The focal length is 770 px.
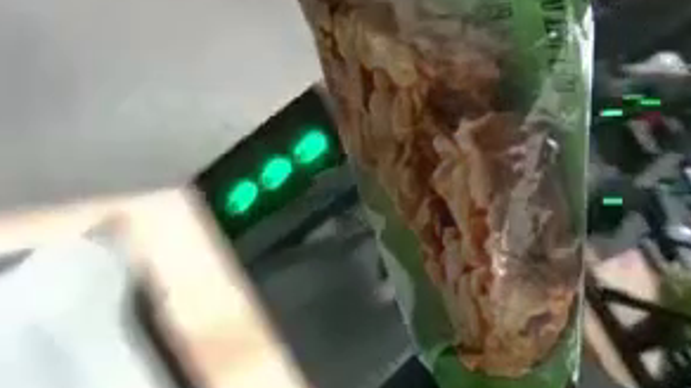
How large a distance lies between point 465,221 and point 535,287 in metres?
0.011

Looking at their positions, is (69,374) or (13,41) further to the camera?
(13,41)

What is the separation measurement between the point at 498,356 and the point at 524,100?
28mm

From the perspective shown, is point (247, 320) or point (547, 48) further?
point (247, 320)

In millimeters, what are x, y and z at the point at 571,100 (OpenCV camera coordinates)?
(24, -10, 81)

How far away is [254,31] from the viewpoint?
9.793 feet

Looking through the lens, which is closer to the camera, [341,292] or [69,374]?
[69,374]

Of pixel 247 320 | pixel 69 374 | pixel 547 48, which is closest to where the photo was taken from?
pixel 547 48

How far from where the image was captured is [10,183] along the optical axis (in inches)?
66.99

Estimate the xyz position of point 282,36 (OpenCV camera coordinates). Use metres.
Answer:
(-0.234, -0.617, 3.163)

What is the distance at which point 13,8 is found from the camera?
2.039 metres

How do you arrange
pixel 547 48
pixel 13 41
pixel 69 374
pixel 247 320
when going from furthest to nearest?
pixel 13 41 > pixel 247 320 > pixel 69 374 > pixel 547 48

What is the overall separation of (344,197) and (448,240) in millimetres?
1444

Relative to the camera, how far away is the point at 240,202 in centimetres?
195.0

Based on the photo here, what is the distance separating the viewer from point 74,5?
2.234 m

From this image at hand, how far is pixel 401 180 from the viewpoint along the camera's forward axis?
8.5 cm

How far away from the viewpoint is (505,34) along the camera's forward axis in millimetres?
81

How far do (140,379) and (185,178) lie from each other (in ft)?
5.915

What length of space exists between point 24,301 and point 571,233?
1.062 ft

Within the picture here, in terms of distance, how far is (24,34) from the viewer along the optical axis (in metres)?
2.017

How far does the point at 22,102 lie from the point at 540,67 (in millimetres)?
1951

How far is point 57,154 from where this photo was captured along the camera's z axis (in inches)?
73.14

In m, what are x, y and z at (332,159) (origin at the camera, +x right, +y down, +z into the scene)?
(-0.025, -0.081, 1.926)
